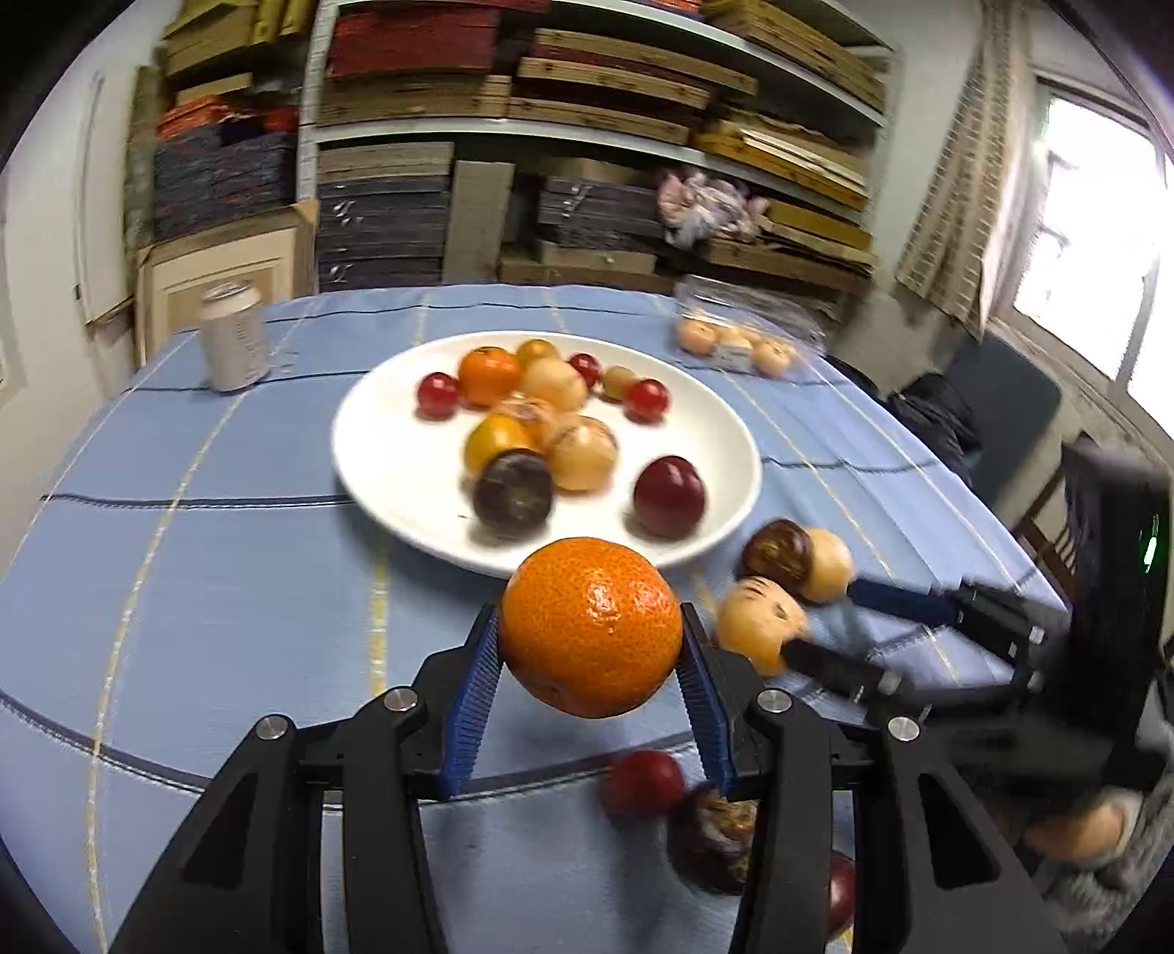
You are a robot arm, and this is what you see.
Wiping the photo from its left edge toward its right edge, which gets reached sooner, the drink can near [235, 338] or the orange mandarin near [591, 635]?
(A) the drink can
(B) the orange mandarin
(A) the drink can
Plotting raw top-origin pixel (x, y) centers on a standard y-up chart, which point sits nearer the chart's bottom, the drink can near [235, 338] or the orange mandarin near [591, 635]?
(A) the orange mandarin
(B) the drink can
(B) the drink can
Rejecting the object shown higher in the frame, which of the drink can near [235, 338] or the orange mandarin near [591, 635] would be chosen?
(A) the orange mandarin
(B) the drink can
(A) the orange mandarin
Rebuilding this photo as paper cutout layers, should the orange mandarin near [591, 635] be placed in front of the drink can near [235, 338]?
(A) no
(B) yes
(B) yes
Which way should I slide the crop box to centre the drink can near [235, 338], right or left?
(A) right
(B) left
(B) left
